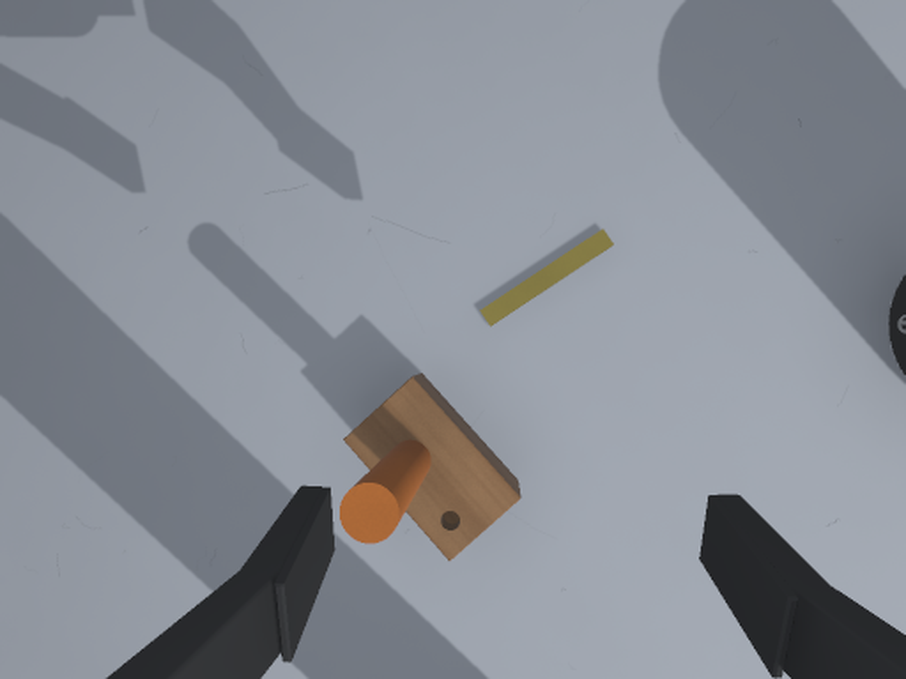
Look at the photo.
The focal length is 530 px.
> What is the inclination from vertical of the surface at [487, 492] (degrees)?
90°.
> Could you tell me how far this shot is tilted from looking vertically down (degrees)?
5°.
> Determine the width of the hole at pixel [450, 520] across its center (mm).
8 millimeters.
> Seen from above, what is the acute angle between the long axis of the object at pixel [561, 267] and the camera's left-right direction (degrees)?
33°.
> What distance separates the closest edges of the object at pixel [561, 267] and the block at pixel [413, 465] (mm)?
36 millimeters.
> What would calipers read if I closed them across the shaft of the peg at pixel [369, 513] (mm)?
16 millimeters.
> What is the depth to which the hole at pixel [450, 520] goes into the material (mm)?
8 millimeters.
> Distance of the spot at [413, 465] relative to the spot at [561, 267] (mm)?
109 millimeters.
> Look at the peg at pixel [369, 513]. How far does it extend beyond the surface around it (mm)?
67 millimeters.
